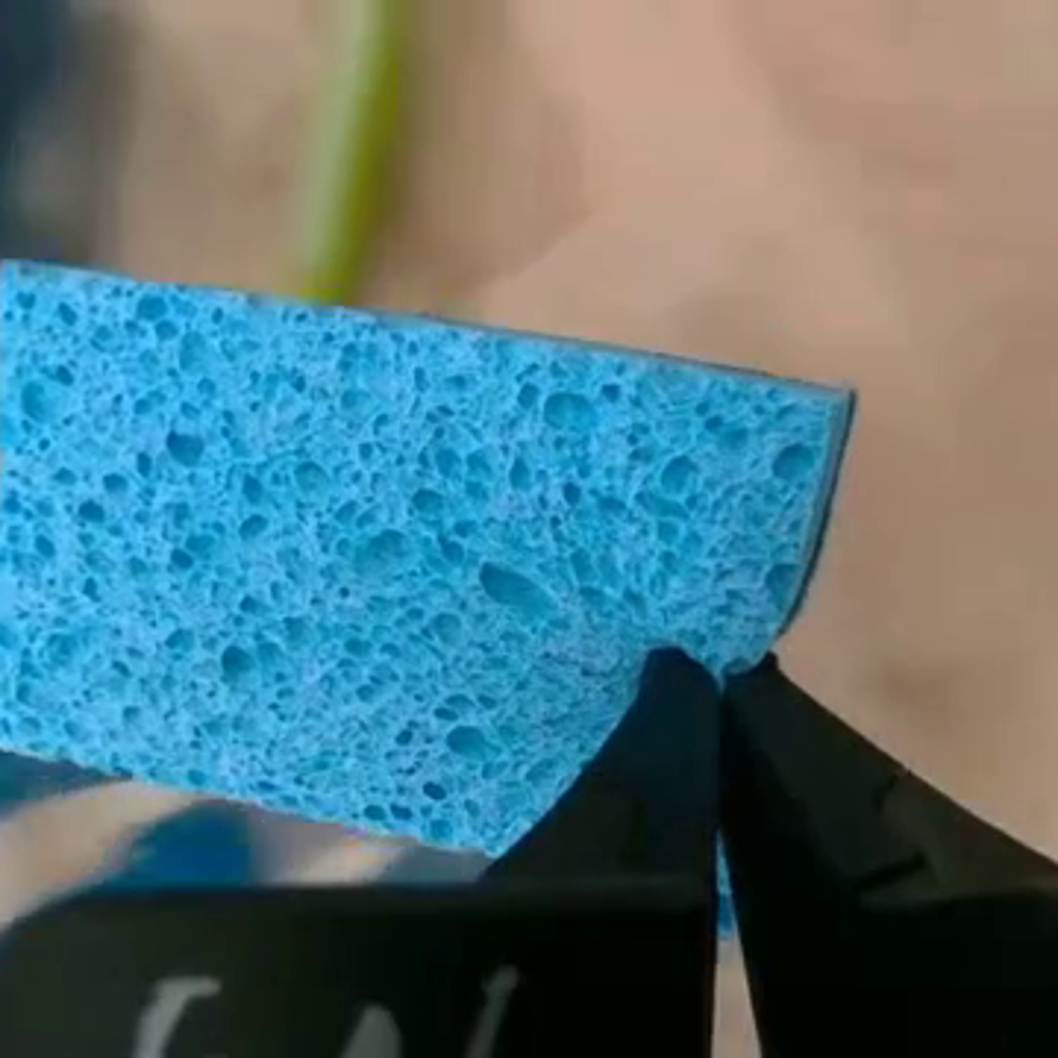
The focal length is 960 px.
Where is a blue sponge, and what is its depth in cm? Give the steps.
Location: (362, 533)
Edges: (343, 822), (427, 320)
Size in the image = sqrt((427 - 343)^2 + (822 - 320)^2) = 509 px
Real size: about 6.0 cm
Depth = focal length * real size / size in the image = 960 * 6.0 / 509 = 11.3 cm
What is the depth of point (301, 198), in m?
0.27
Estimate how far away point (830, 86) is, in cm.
21.7
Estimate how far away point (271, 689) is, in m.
0.11
